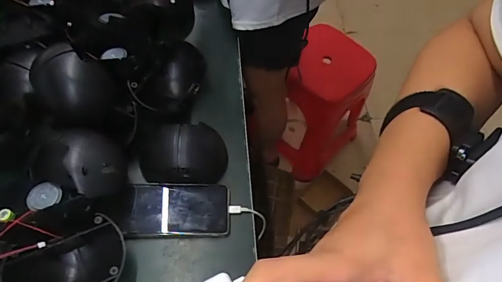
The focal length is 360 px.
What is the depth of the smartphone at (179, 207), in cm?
53.3
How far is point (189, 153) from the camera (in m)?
0.520
